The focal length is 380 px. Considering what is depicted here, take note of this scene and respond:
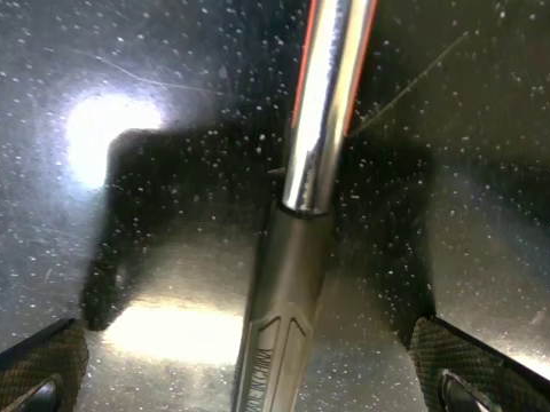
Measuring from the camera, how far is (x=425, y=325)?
0.317ft

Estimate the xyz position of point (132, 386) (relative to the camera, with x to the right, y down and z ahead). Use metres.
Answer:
(-0.044, 0.055, 0.111)

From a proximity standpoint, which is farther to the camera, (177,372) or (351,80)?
(177,372)

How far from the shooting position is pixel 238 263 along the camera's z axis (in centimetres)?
9.6

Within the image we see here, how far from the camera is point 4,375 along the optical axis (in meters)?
0.064

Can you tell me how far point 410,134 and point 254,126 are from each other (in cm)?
3.5

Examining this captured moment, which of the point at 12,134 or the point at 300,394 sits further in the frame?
the point at 300,394

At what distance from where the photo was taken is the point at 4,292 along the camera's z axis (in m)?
0.098

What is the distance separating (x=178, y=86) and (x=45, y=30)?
3.0cm

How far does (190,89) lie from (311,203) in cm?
3.6

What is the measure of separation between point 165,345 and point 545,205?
104mm

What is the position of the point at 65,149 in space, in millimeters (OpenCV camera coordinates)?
(-49, -13, 85)

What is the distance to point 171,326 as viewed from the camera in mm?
103

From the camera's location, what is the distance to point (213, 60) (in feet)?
0.258

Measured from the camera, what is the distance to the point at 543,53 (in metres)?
0.081

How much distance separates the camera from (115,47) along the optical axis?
7.7 centimetres

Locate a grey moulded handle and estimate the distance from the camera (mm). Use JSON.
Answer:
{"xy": [287, 299], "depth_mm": 91}

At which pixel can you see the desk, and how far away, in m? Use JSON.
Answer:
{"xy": [1, 137], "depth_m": 0.083}
